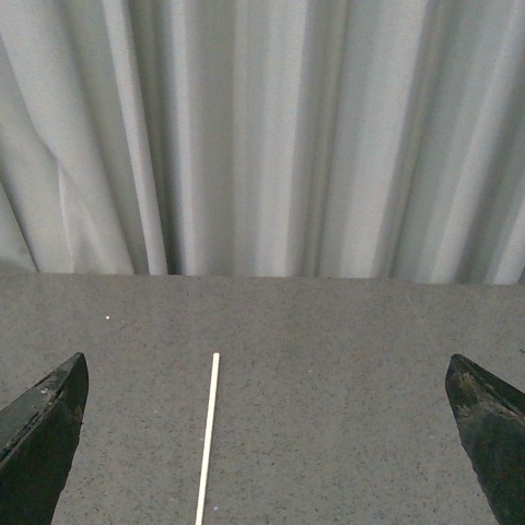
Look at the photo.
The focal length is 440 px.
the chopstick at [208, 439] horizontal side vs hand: Left.
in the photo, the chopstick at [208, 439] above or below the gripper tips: Below.
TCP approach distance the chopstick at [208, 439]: 205 mm.
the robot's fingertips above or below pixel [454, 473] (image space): Above.
